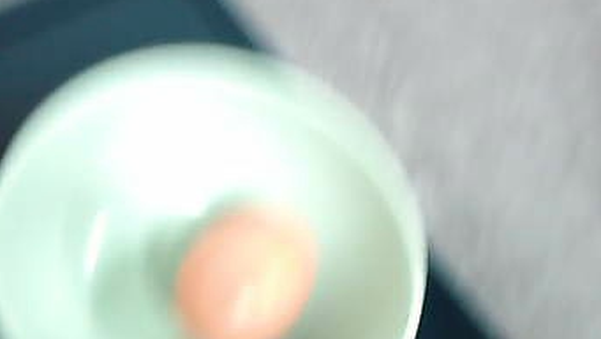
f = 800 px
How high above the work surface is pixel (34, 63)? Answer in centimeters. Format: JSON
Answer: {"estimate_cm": 0.0}
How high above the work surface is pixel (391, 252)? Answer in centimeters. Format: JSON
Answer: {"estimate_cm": 5.3}
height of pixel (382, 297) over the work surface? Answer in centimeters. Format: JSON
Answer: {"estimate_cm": 4.9}
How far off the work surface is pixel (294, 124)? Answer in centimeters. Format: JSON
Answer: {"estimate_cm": 4.6}
